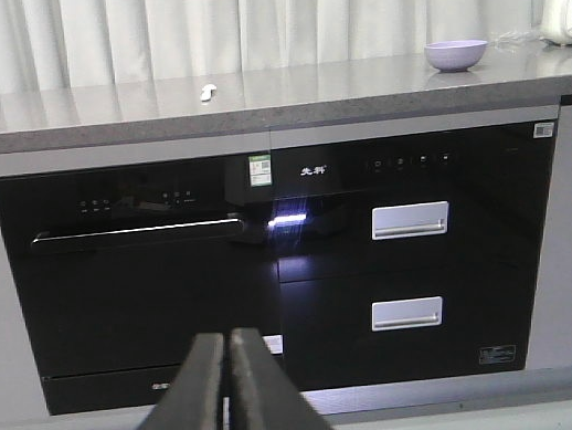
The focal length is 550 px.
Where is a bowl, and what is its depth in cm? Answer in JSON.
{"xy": [459, 54], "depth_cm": 122.2}
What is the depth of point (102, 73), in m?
1.650
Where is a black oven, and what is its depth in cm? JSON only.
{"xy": [379, 258], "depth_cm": 121.9}
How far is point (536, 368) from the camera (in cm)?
136.8
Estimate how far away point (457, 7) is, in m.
1.602
